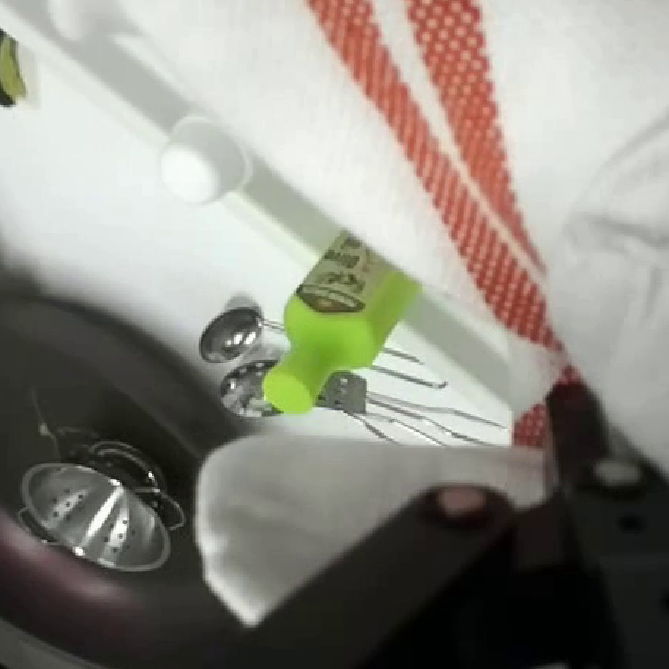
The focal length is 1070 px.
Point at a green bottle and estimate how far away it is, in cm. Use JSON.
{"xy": [343, 311], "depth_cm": 42.5}
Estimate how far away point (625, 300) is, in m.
0.141
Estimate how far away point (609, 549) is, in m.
0.106
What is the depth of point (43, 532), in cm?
70.6
